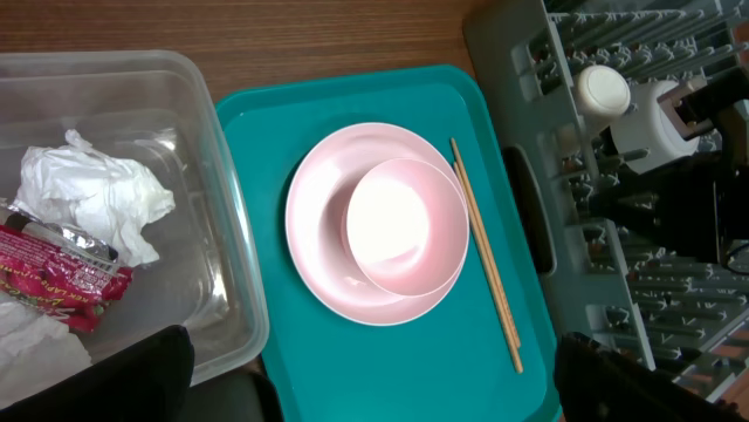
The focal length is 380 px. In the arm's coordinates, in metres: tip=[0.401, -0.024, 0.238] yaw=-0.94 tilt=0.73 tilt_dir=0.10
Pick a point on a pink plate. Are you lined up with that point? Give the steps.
Pink plate: pixel (365, 144)
Going straight down, the gripper lands at: (272, 302)
Gap right in the image ≈ 0.093 m
Gap up in the image ≈ 0.138 m
Image right, in the arm's axes = (cos(yaw), sin(yaw)) = (cos(-0.94), sin(-0.94)) = (0.590, -0.808)
Image up, in the arm's axes = (-sin(yaw), cos(yaw)) = (0.808, 0.590)
Move = gap right * image right + gap up * image up = 0.093 * (0.590, -0.808) + 0.138 * (0.808, 0.590) = (0.166, 0.006) m
New position = tip + move = (0.401, -0.024) + (0.166, 0.006) = (0.567, -0.018) m
Length of the move = sqrt(0.166^2 + 0.006^2) = 0.166 m
Lined up (within 0.02 m)? 0.166 >= 0.02, so no
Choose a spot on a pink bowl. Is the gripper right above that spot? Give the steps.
Pink bowl: pixel (406, 216)
Going straight down, the gripper lands at: (272, 302)
Gap right in the image ≈ 0.140 m
Gap up in the image ≈ 0.073 m
Image right, in the arm's axes = (cos(yaw), sin(yaw)) = (cos(-0.94), sin(-0.94)) = (0.590, -0.808)
Image up, in the arm's axes = (-sin(yaw), cos(yaw)) = (0.808, 0.590)
Move = gap right * image right + gap up * image up = 0.140 * (0.590, -0.808) + 0.073 * (0.808, 0.590) = (0.142, -0.070) m
New position = tip + move = (0.401, -0.024) + (0.142, -0.070) = (0.543, -0.094) m
Length of the move = sqrt(0.142^2 + (-0.070)^2) = 0.158 m
Lined up (within 0.02 m)? 0.158 >= 0.02, so no
